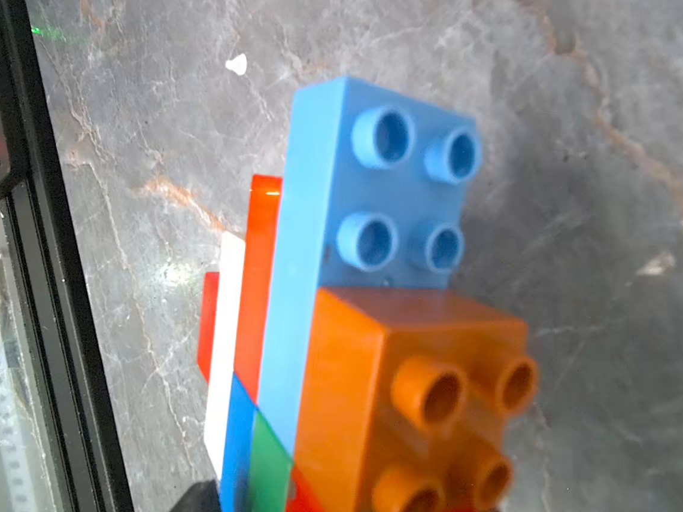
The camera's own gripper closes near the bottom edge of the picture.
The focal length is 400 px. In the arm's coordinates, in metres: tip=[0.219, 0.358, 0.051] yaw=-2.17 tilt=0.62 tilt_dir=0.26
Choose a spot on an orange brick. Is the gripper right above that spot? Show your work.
Orange brick: pixel (375, 448)
Where the gripper would land: (333, 501)
Error right in the picture ≈ 0.021 m
Error up in the picture ≈ 0.030 m
Picture right, in the arm's axes = (cos(yaw), sin(yaw)) = (cos(-2.17), sin(-2.17)) = (-0.564, -0.826)
Picture up, in the arm's axes = (-sin(yaw), cos(yaw)) = (0.826, -0.564)
Move = error right × picture right + error up × picture up = 0.021 × (-0.564, -0.826) + 0.030 × (0.826, -0.564) = (0.013, -0.034) m
Target = tip + move = (0.219, 0.358) + (0.013, -0.034) = (0.232, 0.324) m
Distance to move = √(0.013² + (-0.034)²) = 0.036 m
Lined up (within 0.02 m)? 0.036 ≥ 0.02, so no
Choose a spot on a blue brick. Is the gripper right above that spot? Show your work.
Blue brick: pixel (384, 157)
Where the gripper would land: (333, 501)
Error right in the picture ≈ 0.017 m
Error up in the picture ≈ 0.071 m
Picture right, in the arm's axes = (cos(yaw), sin(yaw)) = (cos(-2.17), sin(-2.17)) = (-0.564, -0.826)
Picture up, in the arm's axes = (-sin(yaw), cos(yaw)) = (0.826, -0.564)
Move = error right × picture right + error up × picture up = 0.017 × (-0.564, -0.826) + 0.071 × (0.826, -0.564) = (0.049, -0.054) m
Target = tip + move = (0.219, 0.358) + (0.049, -0.054) = (0.268, 0.304) m
Distance to move = √(0.049² + (-0.054)²) = 0.073 m
Lined up (within 0.02 m)? 0.073 ≥ 0.02, so no
